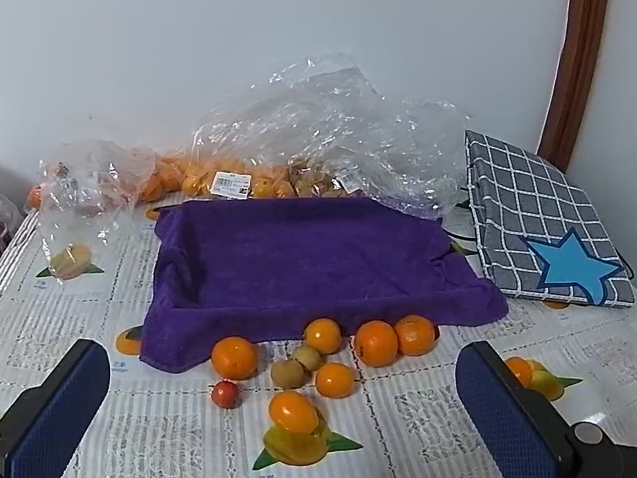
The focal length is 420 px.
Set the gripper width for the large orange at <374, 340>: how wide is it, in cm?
4.1 centimetres
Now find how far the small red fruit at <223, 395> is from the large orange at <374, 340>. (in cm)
14.2 centimetres
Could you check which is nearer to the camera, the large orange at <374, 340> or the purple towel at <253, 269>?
the large orange
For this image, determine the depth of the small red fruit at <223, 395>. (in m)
0.323 metres
